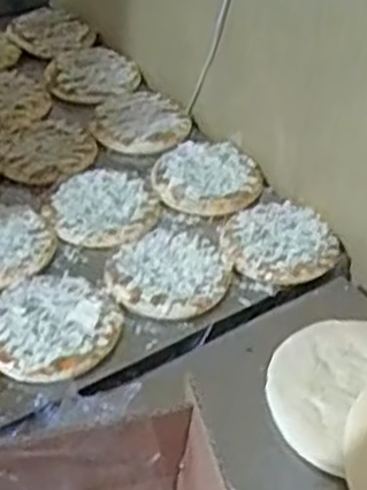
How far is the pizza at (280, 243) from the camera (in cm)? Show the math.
Edges: (219, 243), (339, 243)
True size: about 15.5 cm
Apparent size = 339 - 219 = 120 px
Focal length: about 800 px
Depth = focal length * true size / apparent size = 800 * 15.5 / 120 = 103.3 cm
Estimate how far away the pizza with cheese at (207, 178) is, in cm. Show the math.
Edges: (150, 176), (263, 180)
True size: about 16.2 cm
Apparent size = sqrt((263 - 150)^2 + (180 - 176)^2) = 113 px
Depth = focal length * true size / apparent size = 800 * 16.2 / 113 = 114.7 cm
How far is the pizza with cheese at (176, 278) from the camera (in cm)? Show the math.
Edges: (103, 273), (233, 273)
True size: about 15.8 cm
Apparent size = 233 - 103 = 130 px
Depth = focal length * true size / apparent size = 800 * 15.8 / 130 = 97.2 cm
